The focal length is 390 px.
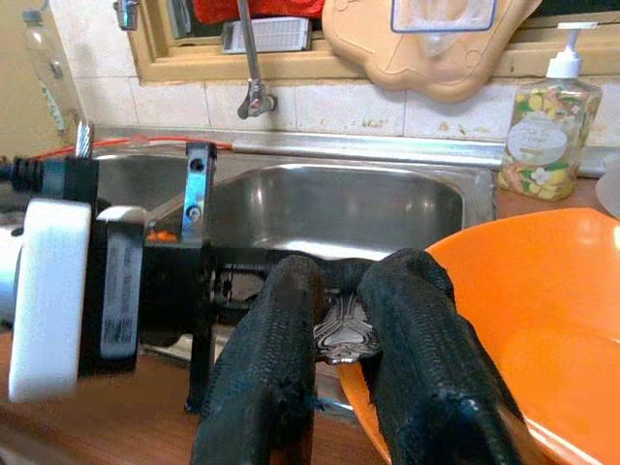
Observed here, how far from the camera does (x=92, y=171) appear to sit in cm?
13.7

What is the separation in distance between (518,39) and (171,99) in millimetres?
615

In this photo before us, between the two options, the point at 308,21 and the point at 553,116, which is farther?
the point at 308,21

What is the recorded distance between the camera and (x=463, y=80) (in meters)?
0.54

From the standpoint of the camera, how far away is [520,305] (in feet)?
0.80

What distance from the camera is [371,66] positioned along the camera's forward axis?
0.59 m

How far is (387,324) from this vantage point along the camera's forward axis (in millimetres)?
75

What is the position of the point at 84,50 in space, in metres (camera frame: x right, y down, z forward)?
(-0.469, -0.369, 0.813)

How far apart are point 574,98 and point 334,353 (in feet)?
1.45

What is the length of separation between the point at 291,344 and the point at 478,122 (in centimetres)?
59.1

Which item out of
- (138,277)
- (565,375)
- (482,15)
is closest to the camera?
(138,277)

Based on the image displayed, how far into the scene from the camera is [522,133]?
447 mm

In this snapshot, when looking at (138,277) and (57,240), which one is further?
(138,277)

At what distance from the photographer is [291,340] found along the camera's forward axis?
0.217ft

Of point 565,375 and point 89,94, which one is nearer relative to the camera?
point 565,375

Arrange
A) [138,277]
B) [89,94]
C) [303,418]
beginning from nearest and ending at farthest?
[303,418], [138,277], [89,94]

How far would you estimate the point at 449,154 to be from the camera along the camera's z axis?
1.884ft

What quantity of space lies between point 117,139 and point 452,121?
2.158 feet

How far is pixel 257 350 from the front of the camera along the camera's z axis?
0.208ft

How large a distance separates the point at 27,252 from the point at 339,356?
7.8cm

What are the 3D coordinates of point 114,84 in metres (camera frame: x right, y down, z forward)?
(-0.411, -0.302, 0.821)

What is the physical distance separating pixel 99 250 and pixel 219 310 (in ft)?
0.20

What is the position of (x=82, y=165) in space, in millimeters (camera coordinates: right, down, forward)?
(-78, -22, 135)
